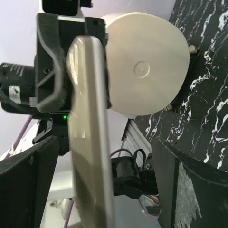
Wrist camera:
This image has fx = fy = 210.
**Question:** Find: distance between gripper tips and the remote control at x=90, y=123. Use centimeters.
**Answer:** 2.8

